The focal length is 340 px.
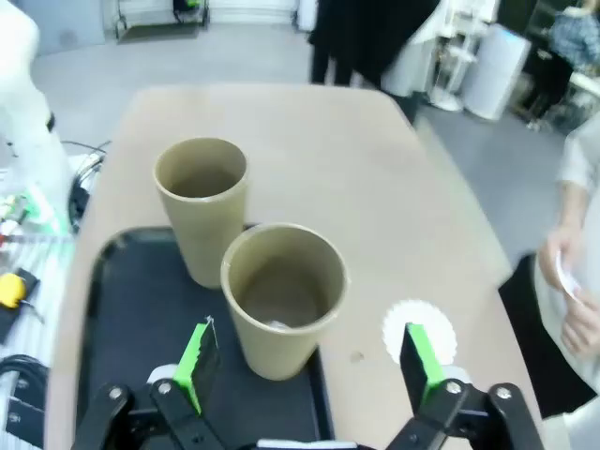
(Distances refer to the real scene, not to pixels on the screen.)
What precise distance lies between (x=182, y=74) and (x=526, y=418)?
274.4 centimetres

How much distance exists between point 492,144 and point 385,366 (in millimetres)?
2545

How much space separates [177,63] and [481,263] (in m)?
2.782

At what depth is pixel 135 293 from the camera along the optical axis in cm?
38.5

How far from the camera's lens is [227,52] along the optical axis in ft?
8.548

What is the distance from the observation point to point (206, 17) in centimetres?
313.8

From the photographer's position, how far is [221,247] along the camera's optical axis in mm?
317

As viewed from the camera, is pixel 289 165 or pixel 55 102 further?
pixel 55 102

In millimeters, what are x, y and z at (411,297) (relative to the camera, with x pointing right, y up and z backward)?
(142, -74, -382)

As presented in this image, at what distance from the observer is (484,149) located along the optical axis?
2.201m

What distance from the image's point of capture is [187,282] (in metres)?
0.396

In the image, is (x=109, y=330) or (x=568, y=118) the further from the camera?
(x=568, y=118)

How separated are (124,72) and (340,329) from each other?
287.7 cm

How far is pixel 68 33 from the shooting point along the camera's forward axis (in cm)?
267.1

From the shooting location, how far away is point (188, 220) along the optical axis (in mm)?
272

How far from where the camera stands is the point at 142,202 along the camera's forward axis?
48.6 cm

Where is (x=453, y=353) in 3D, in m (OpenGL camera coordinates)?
(0.180, -0.131, -0.334)

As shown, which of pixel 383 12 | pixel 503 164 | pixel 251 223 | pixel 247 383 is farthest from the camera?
pixel 503 164

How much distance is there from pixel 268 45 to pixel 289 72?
0.610m

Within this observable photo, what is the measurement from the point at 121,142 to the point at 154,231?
0.830 ft

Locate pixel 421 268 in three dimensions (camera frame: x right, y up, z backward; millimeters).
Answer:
(164, -42, -407)

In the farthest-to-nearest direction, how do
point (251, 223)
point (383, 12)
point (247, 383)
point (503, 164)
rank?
point (503, 164)
point (383, 12)
point (251, 223)
point (247, 383)

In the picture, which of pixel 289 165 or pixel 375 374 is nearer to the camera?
pixel 375 374
